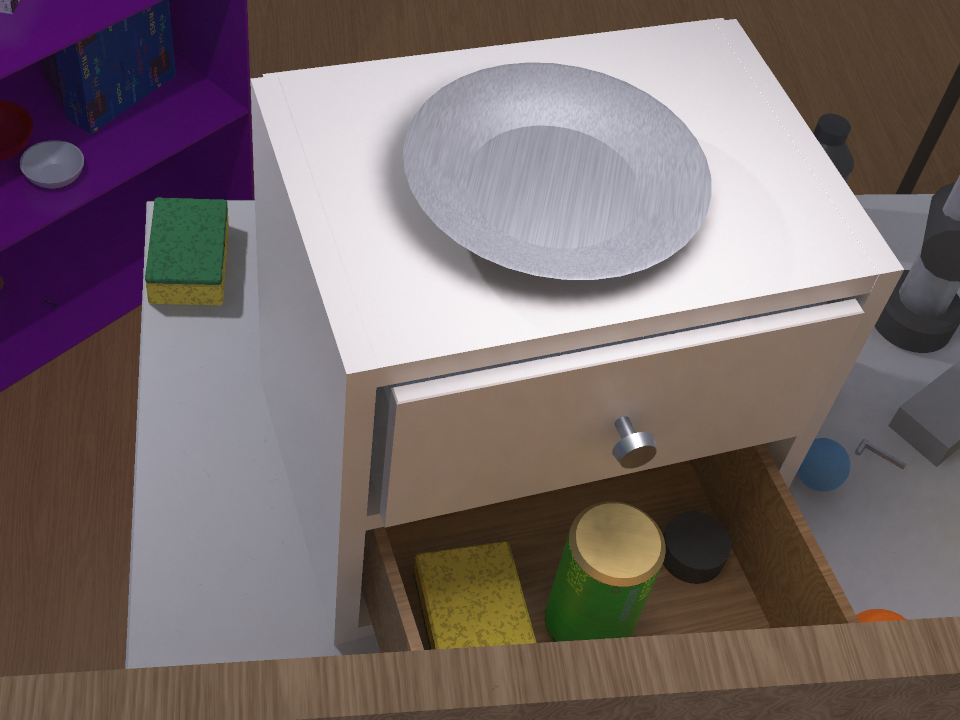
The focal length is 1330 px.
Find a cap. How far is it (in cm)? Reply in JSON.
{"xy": [695, 547], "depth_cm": 101.3}
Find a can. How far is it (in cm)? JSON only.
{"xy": [604, 573], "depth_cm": 87.6}
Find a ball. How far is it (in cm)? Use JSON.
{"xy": [825, 465], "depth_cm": 107.9}
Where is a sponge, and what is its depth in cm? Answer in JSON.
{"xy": [187, 252], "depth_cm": 115.5}
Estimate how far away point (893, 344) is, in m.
1.217
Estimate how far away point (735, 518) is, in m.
1.027
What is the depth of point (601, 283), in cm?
78.6
